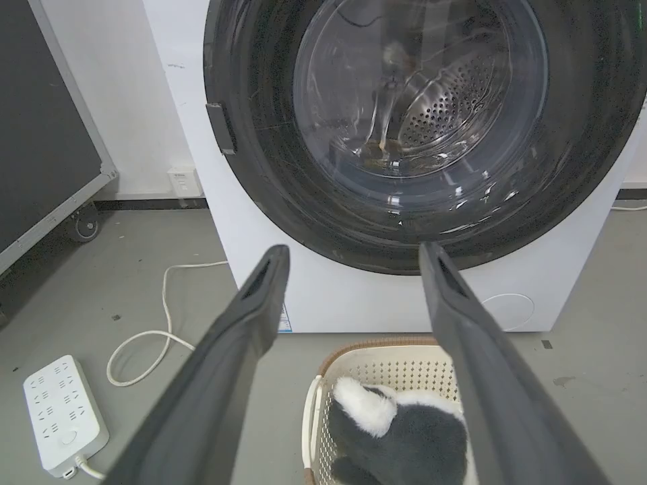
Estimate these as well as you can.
Operator: Tell me how wide the white power strip seen at (x=71, y=432) is.
Robot: About 10.7 centimeters.
